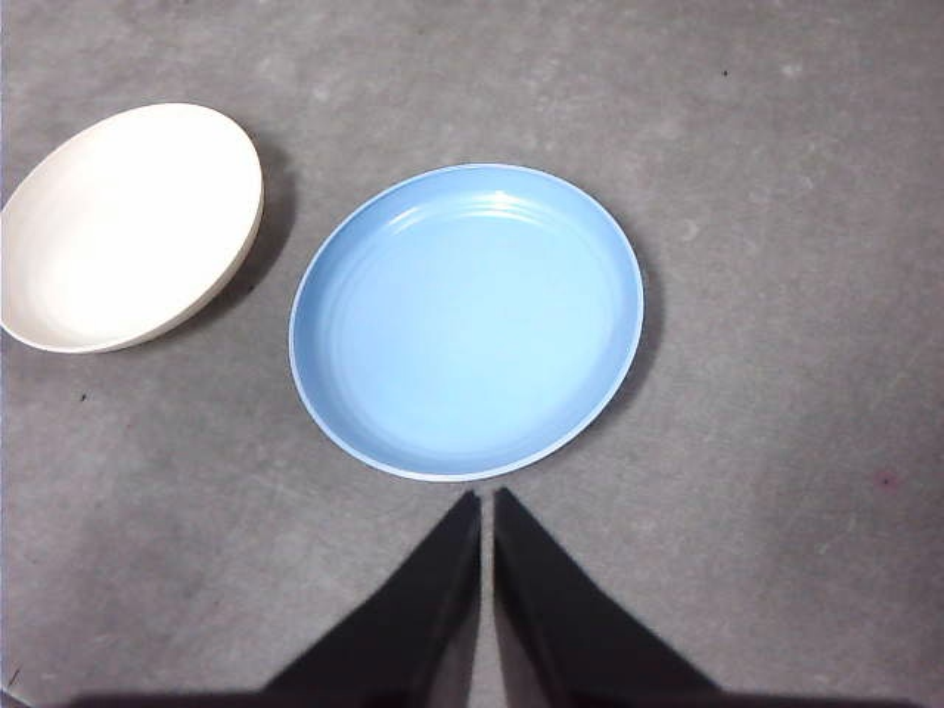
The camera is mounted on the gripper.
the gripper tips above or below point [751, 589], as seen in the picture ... above
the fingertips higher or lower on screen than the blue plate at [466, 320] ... lower
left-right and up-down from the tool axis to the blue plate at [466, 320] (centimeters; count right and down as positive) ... (-1.0, 5.2)
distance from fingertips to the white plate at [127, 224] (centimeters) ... 42.7
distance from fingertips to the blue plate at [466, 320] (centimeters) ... 27.2
